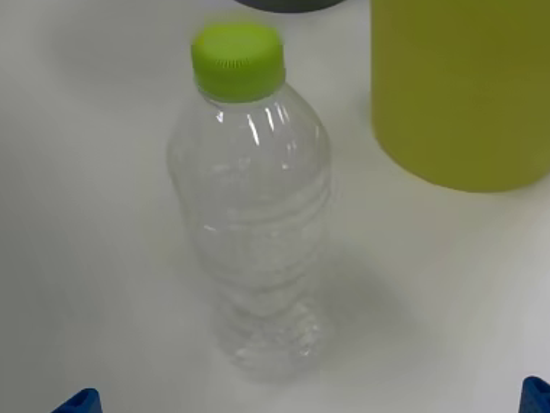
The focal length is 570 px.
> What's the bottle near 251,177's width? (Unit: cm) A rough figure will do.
approximately 6 cm
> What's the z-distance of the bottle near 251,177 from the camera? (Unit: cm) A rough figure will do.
approximately 21 cm
